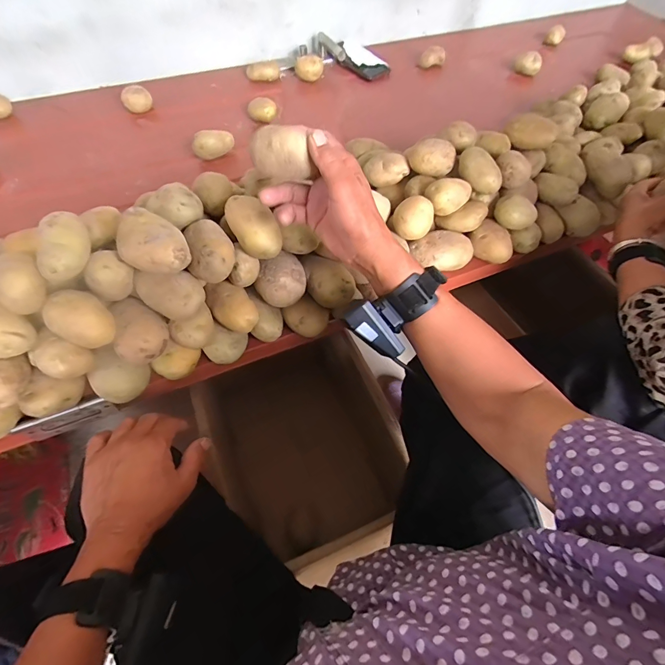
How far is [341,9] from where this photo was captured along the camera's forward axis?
0.905 m

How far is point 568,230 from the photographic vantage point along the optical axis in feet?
1.972

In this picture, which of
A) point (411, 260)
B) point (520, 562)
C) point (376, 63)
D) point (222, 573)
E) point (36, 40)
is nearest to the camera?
point (520, 562)

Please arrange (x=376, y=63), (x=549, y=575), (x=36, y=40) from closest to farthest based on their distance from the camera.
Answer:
1. (x=549, y=575)
2. (x=36, y=40)
3. (x=376, y=63)

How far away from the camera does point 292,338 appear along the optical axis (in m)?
0.498

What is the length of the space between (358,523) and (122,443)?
536mm

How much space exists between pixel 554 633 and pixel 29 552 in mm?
739

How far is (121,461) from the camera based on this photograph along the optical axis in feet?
1.162

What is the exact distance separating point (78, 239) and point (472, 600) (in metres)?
0.450

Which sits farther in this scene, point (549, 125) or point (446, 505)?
point (549, 125)

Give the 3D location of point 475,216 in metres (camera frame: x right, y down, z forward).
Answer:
(0.210, -0.170, 0.545)

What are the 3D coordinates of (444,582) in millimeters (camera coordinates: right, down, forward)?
(80, 179, 266)

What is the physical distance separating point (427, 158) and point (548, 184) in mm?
201

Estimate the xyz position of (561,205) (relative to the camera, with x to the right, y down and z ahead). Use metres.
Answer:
(0.363, -0.200, 0.587)

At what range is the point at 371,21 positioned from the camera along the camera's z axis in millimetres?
950

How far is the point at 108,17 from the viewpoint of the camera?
2.548ft

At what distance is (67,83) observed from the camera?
820mm

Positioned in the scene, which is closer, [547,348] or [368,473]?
[547,348]

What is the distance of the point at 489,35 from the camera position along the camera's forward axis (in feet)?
3.266

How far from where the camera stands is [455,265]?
21.56 inches

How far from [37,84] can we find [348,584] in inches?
42.92

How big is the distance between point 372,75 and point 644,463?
3.184ft

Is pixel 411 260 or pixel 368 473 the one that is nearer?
pixel 411 260
